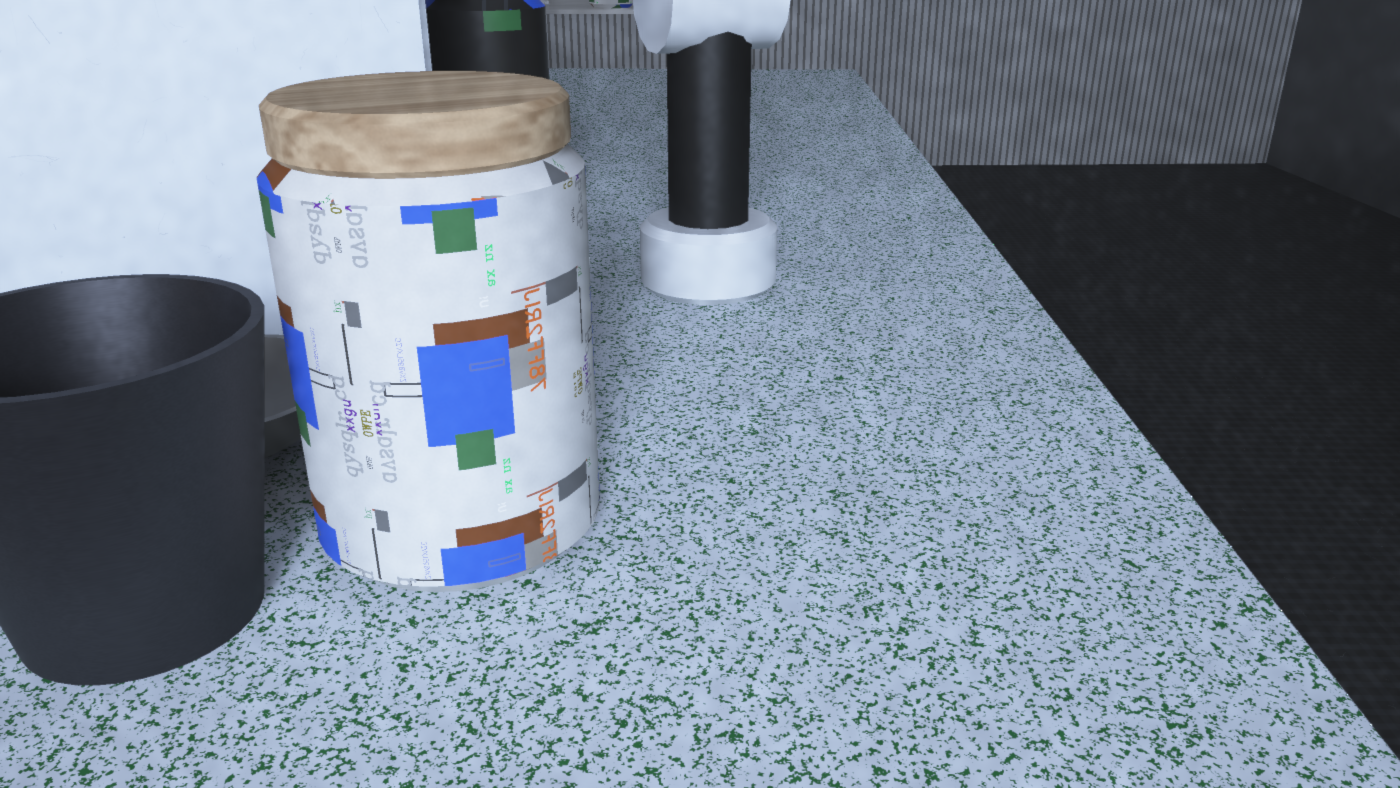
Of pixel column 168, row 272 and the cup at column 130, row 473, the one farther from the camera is pixel column 168, row 272.
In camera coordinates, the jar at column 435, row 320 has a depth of 25.8 cm.
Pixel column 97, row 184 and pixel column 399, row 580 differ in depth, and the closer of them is pixel column 399, row 580.
